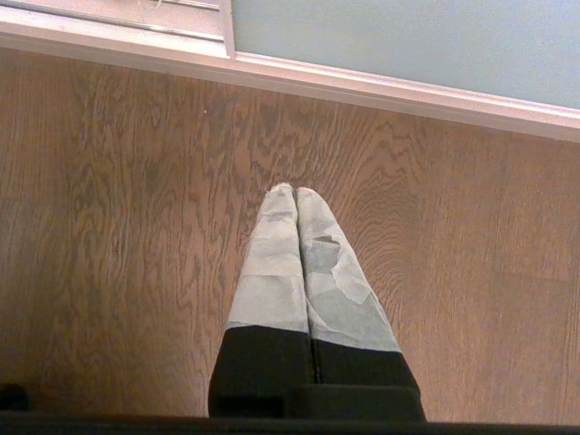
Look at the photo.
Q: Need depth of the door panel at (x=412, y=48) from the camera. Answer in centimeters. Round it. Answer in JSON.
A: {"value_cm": 44}
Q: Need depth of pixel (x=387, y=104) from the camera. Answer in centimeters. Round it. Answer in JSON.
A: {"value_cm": 60}
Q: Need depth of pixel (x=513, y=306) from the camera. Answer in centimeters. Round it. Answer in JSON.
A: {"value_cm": 64}
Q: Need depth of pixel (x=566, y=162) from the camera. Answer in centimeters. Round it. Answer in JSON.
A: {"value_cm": 65}
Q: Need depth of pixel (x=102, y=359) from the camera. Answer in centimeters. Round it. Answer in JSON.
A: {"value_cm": 56}
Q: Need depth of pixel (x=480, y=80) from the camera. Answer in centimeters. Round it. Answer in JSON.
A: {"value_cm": 49}
